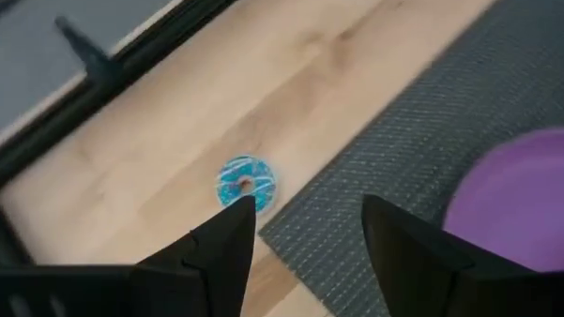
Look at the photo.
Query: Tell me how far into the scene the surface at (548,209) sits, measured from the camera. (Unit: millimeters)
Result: 220
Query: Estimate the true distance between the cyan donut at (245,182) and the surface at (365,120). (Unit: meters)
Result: 0.110
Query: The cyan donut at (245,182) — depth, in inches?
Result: 9.0
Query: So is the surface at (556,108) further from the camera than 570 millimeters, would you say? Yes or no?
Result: No
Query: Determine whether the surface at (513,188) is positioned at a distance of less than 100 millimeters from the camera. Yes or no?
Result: No
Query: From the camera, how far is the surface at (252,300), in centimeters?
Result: 22.4
